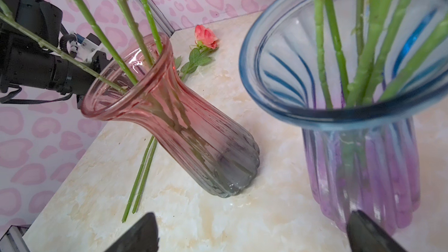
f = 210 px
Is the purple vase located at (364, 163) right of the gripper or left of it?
right

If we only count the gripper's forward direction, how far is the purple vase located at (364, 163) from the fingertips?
around 4 cm

